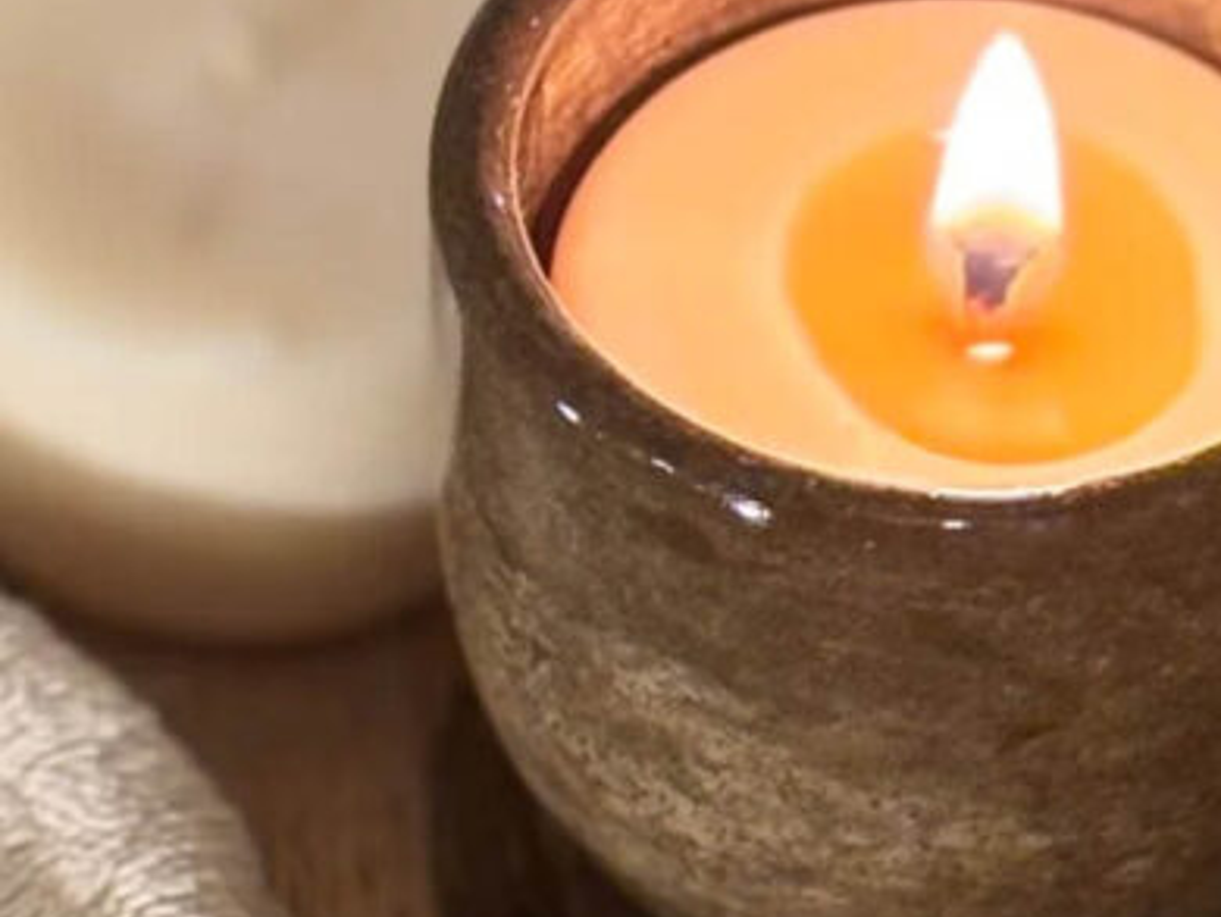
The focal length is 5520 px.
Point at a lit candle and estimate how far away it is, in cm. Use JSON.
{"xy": [959, 248], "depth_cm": 39.9}
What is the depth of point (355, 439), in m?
0.432
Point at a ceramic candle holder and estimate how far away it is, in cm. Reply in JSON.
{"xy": [950, 686], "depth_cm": 36.7}
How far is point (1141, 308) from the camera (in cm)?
40.6
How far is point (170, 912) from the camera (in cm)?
39.8
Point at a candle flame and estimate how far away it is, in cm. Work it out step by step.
Position in the image: (997, 195)
Edge pixels: (975, 348), (1009, 32)
Apparent span = √((1009 − 975)² + (348 − 32)²) = 318 px
Physical span ≈ 2.3 cm
Distance = focal length × physical span ÷ apparent span = 5520 × 2.3 ÷ 318 = 39.9 cm
